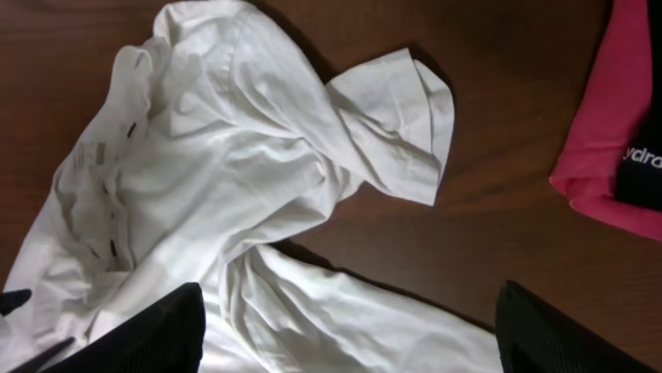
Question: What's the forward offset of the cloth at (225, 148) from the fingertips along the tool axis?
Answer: Roughly 23.3 cm

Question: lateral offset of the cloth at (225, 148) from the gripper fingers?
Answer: 10.3 cm left

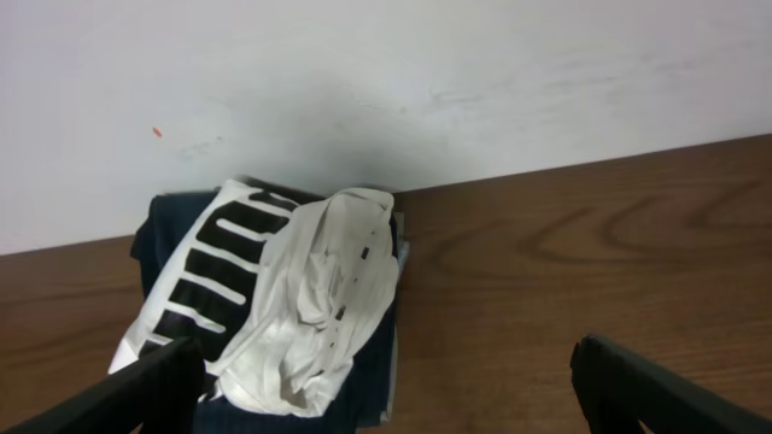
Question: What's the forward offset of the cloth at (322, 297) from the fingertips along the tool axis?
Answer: Roughly 19.5 cm

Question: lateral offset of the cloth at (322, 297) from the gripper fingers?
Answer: 5.5 cm left

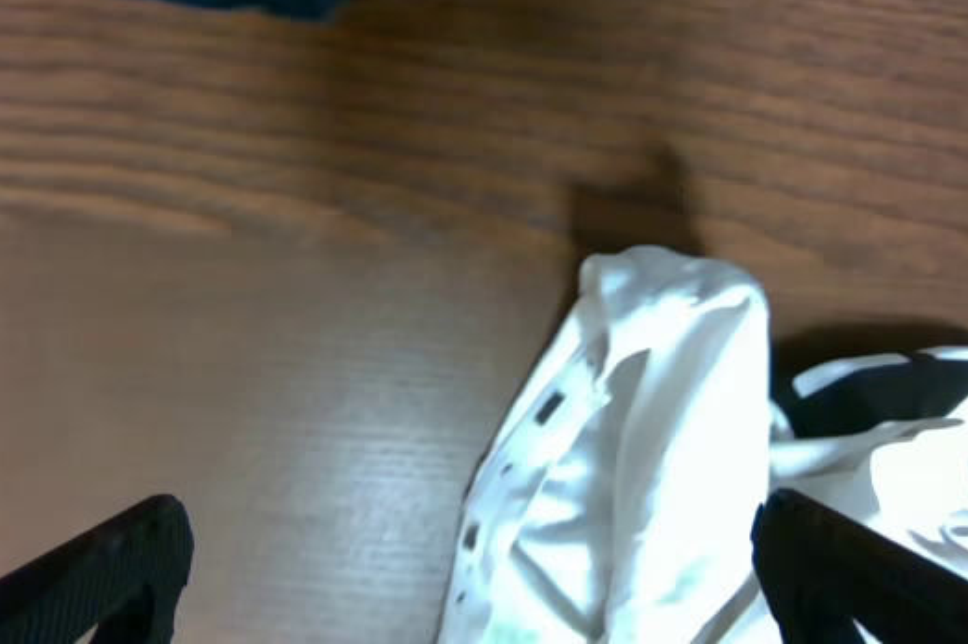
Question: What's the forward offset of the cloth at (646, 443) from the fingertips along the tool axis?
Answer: Roughly 8.5 cm

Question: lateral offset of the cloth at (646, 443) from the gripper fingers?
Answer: 5.7 cm right

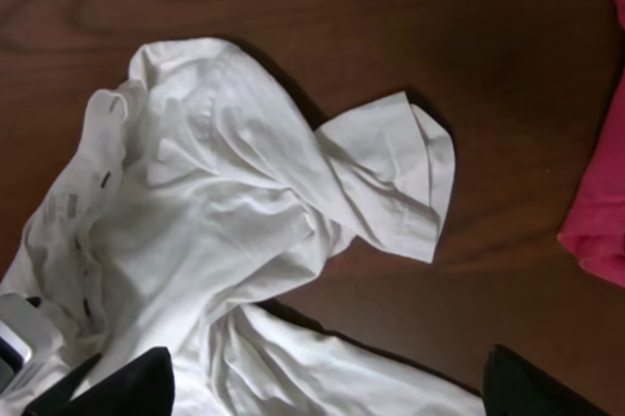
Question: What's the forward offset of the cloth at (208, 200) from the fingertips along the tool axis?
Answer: Roughly 23.5 cm

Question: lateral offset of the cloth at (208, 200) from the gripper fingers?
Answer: 9.2 cm left

